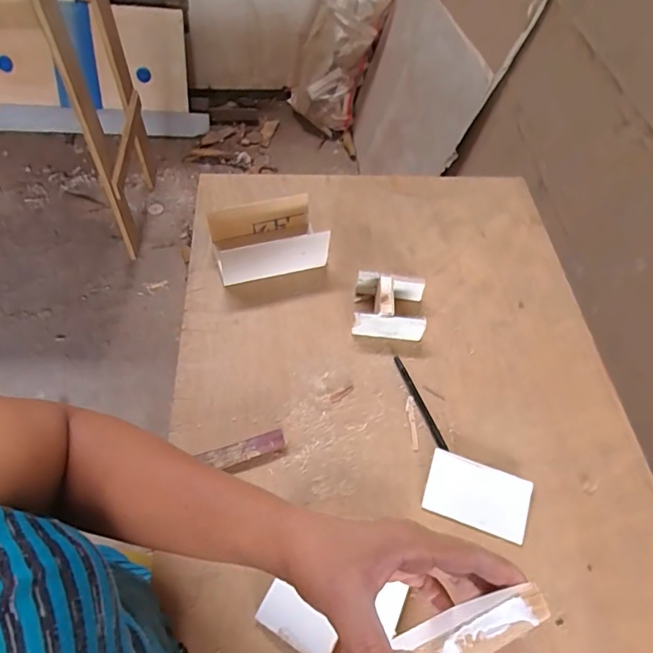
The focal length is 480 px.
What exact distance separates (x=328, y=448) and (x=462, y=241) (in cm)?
37.4

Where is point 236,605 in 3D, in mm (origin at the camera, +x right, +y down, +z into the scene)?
(-82, 253, 431)

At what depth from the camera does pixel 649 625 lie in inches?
17.78

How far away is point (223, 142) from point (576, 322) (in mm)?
1750

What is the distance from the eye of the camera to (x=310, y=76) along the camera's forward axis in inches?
82.34

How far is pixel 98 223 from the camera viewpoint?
5.511 feet

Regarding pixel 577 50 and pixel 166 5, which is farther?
pixel 166 5

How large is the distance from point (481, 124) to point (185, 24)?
130.2 cm

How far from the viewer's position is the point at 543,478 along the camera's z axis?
20.66 inches

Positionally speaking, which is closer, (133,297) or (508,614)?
(508,614)

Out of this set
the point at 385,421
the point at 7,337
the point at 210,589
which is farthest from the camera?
the point at 7,337

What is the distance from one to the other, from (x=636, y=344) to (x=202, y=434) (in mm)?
671

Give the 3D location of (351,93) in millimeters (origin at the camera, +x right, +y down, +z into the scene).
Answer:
(98, -946, 1966)

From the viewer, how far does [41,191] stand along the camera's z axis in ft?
5.660

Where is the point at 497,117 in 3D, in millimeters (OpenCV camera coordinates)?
(426, -521, 1219)

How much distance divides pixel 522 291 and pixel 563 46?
2.208 ft

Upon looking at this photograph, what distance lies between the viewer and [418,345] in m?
0.608

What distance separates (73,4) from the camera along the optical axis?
1648 millimetres

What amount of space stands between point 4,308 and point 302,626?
1.420 metres

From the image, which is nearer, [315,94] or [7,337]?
[7,337]

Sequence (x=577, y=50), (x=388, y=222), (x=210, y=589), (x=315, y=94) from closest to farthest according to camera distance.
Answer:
(x=210, y=589)
(x=388, y=222)
(x=577, y=50)
(x=315, y=94)

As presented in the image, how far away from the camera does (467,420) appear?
55.5cm

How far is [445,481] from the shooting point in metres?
0.506
